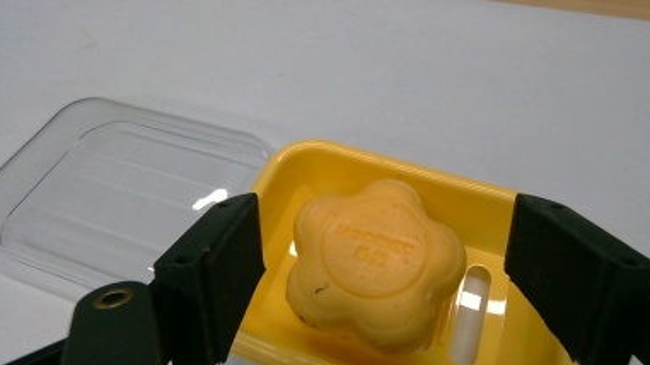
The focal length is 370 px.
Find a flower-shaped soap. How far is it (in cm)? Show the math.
Location: (376, 272)
Endpoints: (294, 232), (455, 289)
Size in pixels = sqrt((455 - 294)^2 + (289 - 232)^2) = 171 px
Physical size: about 6.0 cm
Depth = focal length * physical size / size in pixels = 370 * 6.0 / 171 = 13.0 cm
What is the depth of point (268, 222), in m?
0.16
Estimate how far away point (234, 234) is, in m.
0.08
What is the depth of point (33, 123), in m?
0.23
